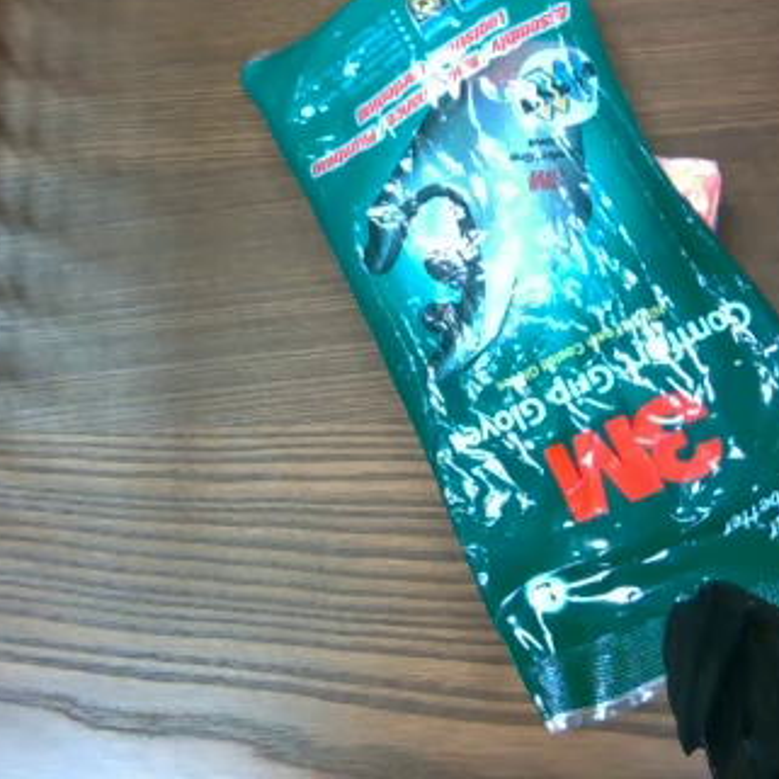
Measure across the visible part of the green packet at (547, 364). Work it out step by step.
Physical span ≈ 12.7 cm
Endpoints: (423, 442), (725, 253)
Span in the image = sqrt((725 - 423)^2 + (442 - 253)^2) = 356 px
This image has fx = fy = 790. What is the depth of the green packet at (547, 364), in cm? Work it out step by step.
Distance = focal length * physical span / span in the image = 790 * 12.7 / 356 = 28.2 cm
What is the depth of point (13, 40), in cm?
38.1
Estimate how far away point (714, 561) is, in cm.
26.4
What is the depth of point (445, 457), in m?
0.31
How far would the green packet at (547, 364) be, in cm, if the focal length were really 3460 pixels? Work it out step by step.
Distance = focal length * physical span / span in the image = 3460 * 12.7 / 356 = 123.4 cm
